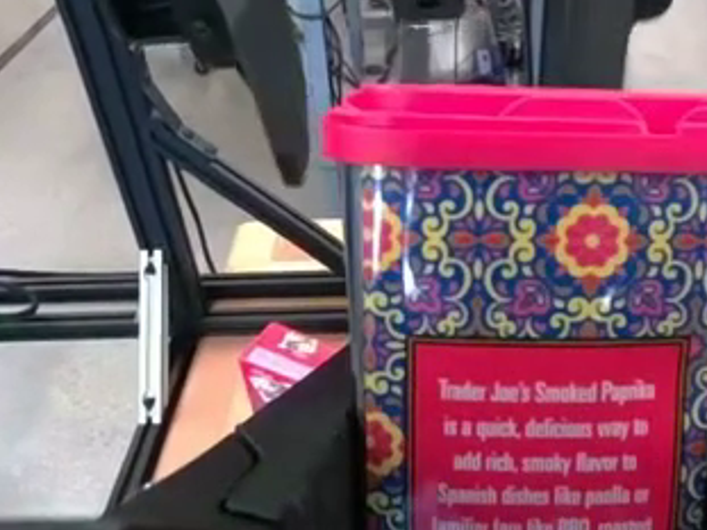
the point at (130, 133) camera depth: 618mm
the patterned label near (542, 390) range from camera: 75mm
the point at (523, 242) camera range: 72mm
camera-to-point at (260, 7) distance: 164mm
the point at (512, 355) depth estimate: 75mm
the point at (662, 42) compared to the point at (394, 517), nearer: the point at (394, 517)
